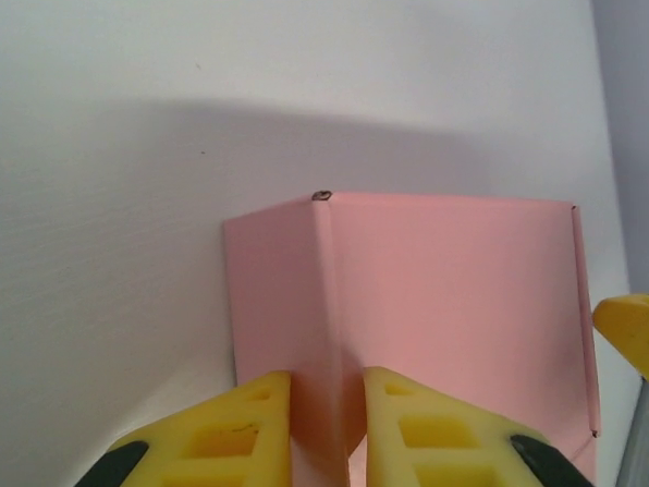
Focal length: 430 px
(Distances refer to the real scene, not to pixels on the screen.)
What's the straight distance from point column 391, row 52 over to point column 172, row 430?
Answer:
16.9 cm.
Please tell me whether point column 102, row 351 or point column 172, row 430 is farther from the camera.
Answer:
Point column 102, row 351.
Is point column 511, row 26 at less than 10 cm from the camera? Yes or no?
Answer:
No.
